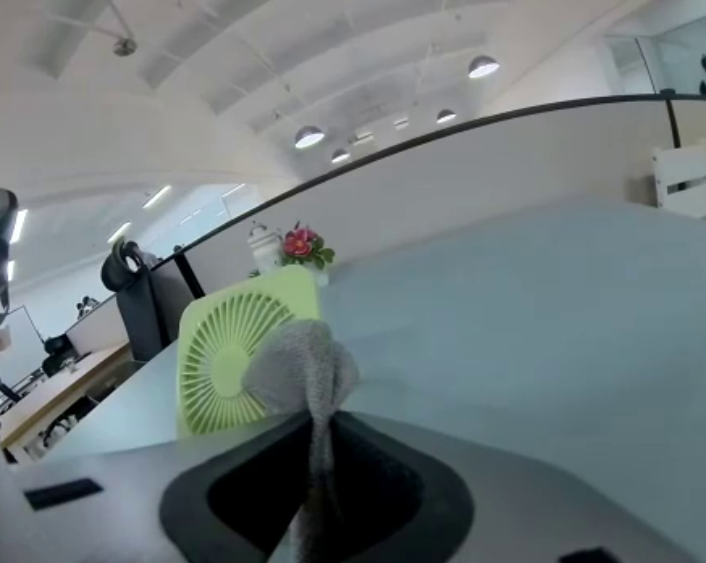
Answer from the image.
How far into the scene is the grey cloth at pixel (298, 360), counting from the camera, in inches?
4.3
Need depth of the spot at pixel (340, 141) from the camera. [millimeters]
5456
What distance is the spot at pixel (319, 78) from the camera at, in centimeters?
365.4
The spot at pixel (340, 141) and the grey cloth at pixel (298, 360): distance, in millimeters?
6367
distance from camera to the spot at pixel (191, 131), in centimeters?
290.0
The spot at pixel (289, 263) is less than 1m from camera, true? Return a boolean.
True
